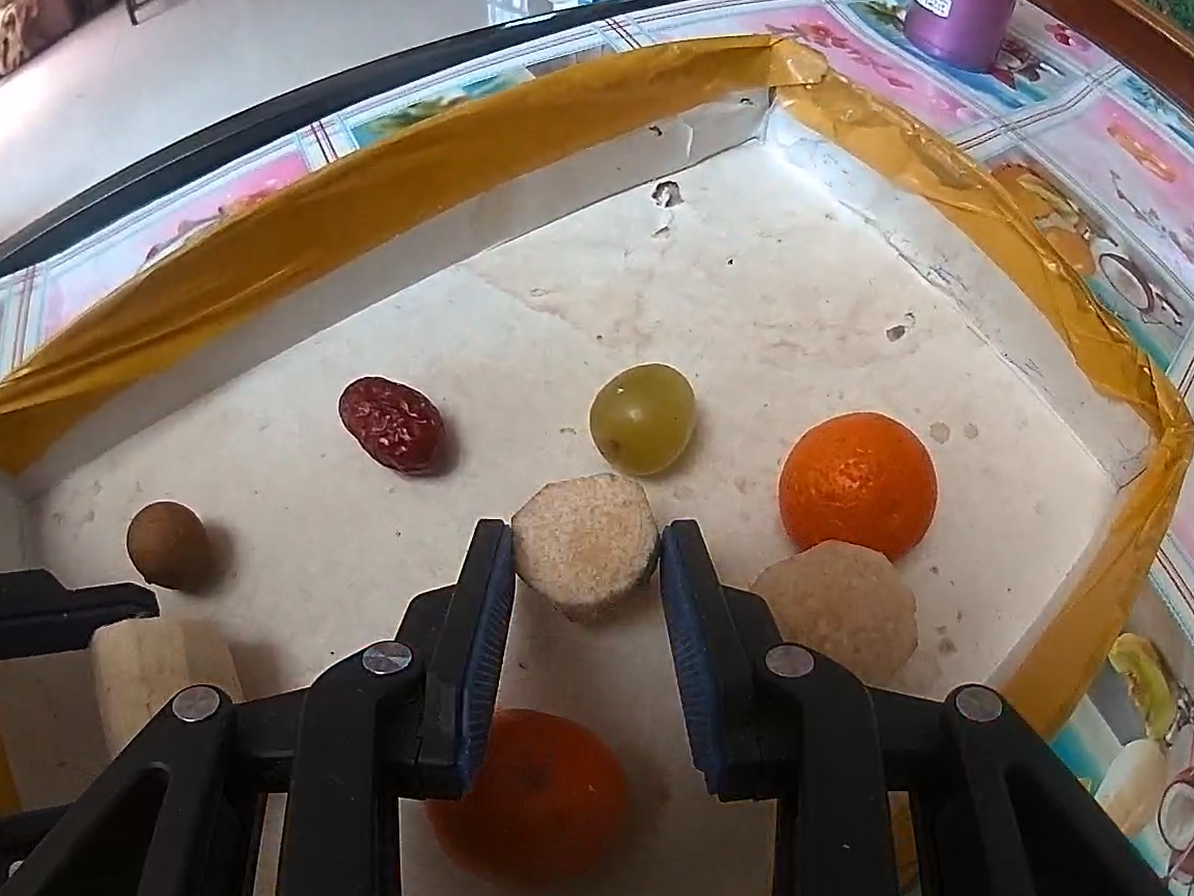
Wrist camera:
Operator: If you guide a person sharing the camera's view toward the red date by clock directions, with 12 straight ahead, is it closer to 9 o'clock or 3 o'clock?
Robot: 9 o'clock
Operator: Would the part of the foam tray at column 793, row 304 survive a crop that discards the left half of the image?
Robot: yes
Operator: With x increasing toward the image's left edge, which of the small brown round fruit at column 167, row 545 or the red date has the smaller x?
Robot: the red date
